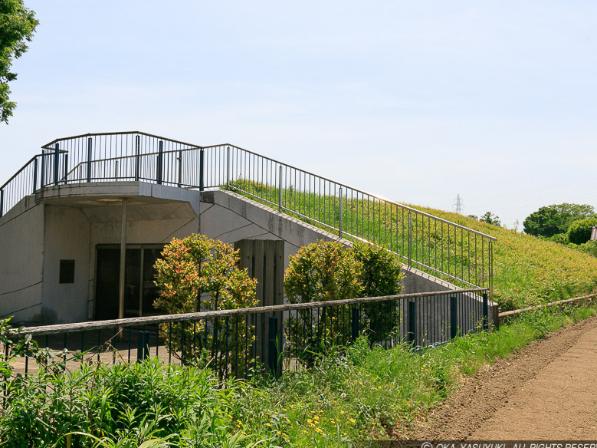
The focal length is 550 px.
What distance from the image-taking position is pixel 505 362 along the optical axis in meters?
9.27

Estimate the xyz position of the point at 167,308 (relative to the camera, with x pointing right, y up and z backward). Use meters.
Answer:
(-2.13, -1.36, -8.77)

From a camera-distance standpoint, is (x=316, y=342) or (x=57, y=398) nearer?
(x=57, y=398)

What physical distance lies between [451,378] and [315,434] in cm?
330

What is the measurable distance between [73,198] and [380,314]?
30.1 feet

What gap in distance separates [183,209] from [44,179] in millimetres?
4266

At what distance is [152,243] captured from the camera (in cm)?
1566

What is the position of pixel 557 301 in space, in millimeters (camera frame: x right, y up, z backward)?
(6564, -1955, -14343)

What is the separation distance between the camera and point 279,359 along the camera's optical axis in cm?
638

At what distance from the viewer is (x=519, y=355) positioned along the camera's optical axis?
389 inches

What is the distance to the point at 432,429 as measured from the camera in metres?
5.84

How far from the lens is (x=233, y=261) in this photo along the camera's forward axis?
8.94m

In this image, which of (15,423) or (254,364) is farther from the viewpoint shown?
(254,364)

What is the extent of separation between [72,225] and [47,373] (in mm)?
13476

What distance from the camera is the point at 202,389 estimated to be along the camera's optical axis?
4.33 m

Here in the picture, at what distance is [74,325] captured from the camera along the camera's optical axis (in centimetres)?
435

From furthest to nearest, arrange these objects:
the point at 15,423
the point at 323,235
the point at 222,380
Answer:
the point at 323,235 > the point at 222,380 > the point at 15,423

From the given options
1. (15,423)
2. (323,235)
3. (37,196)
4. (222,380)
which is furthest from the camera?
(37,196)

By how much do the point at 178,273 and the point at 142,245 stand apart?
771 centimetres

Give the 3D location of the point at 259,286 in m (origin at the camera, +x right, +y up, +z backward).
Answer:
(-0.90, -1.42, -12.46)

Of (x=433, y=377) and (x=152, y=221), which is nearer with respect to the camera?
(x=433, y=377)

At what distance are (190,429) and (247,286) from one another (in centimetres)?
516

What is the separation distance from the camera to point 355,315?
8.11 meters
